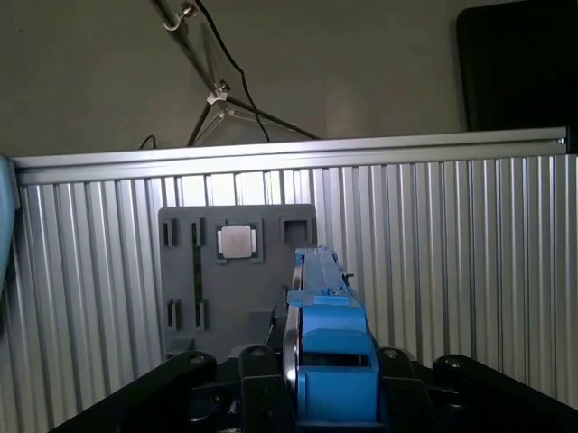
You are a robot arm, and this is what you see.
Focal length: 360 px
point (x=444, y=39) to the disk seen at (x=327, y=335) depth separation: 119 cm
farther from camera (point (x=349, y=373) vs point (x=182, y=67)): point (x=182, y=67)
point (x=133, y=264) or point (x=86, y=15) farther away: point (x=86, y=15)
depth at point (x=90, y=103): 126 cm
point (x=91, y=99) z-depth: 126 cm
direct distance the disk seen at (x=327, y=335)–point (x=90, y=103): 142 cm
